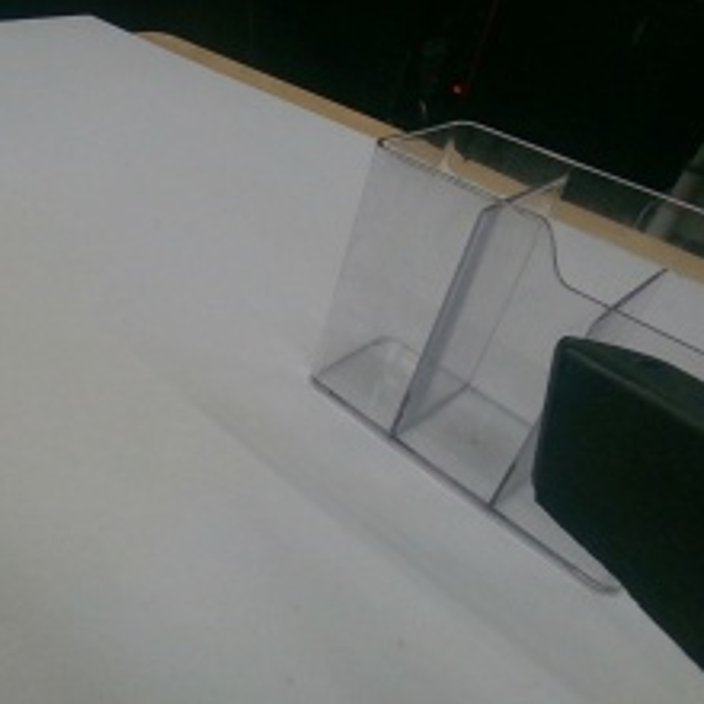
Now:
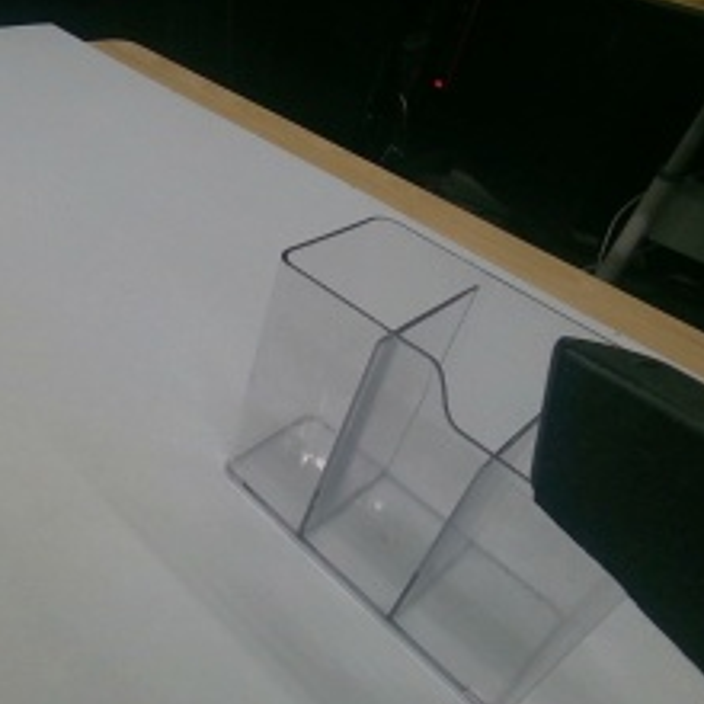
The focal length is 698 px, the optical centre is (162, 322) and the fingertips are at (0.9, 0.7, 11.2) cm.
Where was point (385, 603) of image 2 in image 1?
[484, 493]
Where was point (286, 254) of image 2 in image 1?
[381, 141]
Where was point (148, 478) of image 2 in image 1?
[235, 390]
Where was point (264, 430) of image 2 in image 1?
[344, 348]
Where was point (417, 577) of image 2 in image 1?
[513, 471]
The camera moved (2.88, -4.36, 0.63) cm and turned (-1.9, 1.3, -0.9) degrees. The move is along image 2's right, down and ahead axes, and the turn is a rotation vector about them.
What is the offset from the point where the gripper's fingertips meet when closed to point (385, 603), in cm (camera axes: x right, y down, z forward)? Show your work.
Match in image 1: (484, 493)
Lens distortion: small
Without the rotation = (484, 493) rotated by (1.9, -1.3, 0.9) degrees = (460, 472)
Parallax in y = 472 - 603 = -131 px
Pixels from centre = 472 - 322 = 150 px
Depth = (focal length × move down - pixels from centre × move ahead) / parallax = (698 × (-4.36) - 150 × 0.63) / (-131) = (-3043.28 - 94.5) / (-131) = -3137.78 / (-131) = 24.0 cm
Right of the camera = (x - centre x) × depth / focal length = (385 - 162) × 24.0 / 698 = 7.7 cm
Down from the camera = (y - centre y) × depth / focal length = (603 - 322) × 24.0 / 698 = 9.7 cm
From the fingertips = (right, down, depth) - fingertips = (7.7, 9.7, 24.0) - (0.9, 0.7, 11.2) = (6.8, 9.0, 12.8) cm
Would the fingertips close on that exact spot? no
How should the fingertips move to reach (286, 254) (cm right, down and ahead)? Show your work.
Match in image 1: (381, 141)
Lens distortion: small
Without the rotation = (381, 141) rotated by (1.9, -1.3, 0.9) degrees = (369, 121)
Parallax in y = 121 - 254 = -133 px
Pixels from centre = 121 - 322 = -201 px
Depth = (focal length × move down - pixels from centre × move ahead) / parallax = (698 × (-4.36) - (-201) × 0.63) / (-133) = (-3043.28 - (-126.63)) / (-133) = -2916.65 / (-133) = 21.9 cm
Right of the camera = (x - centre x) × depth / focal length = (286 - 162) × 21.9 / 698 = 3.9 cm
Down from the camera = (y - centre y) × depth / focal length = (254 - 322) × 21.9 / 698 = -2.1 cm
From the fingertips = (right, down, depth) - fingertips = (3.9, -2.1, 21.9) - (0.9, 0.7, 11.2) = (3.0, -2.8, 10.7) cm
Would the fingertips close on that exact spot? no
